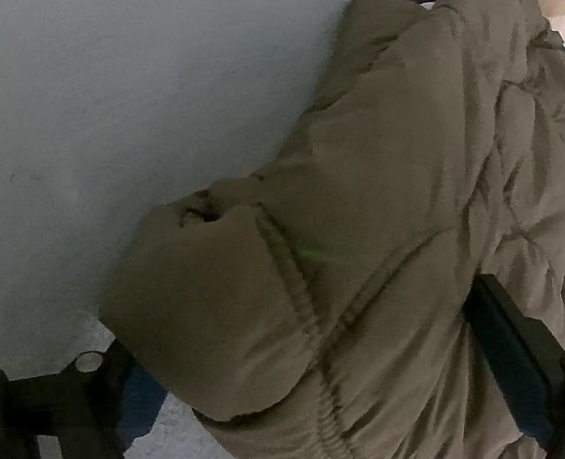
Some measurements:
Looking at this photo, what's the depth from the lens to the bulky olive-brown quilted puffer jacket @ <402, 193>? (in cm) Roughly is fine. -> 9
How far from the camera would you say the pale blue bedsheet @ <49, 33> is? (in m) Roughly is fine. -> 0.10
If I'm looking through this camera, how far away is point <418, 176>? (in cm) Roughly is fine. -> 9
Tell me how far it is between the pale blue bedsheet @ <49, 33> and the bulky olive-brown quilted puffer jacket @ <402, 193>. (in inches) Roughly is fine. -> 5
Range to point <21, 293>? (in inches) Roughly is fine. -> 4
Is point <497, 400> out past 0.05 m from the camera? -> yes
